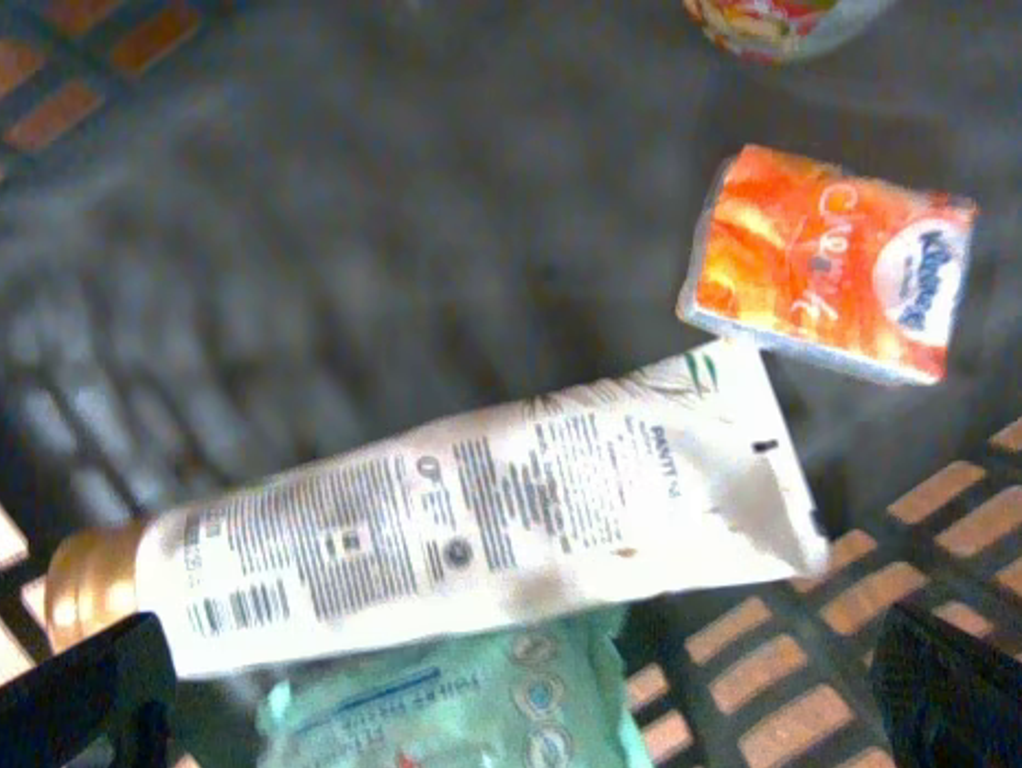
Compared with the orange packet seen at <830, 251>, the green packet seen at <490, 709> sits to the left in the photo.
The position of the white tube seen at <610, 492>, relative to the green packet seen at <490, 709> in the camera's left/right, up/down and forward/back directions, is 3.2 cm right, 5.4 cm up and 1.2 cm forward.
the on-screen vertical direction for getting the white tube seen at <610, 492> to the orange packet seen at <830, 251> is up
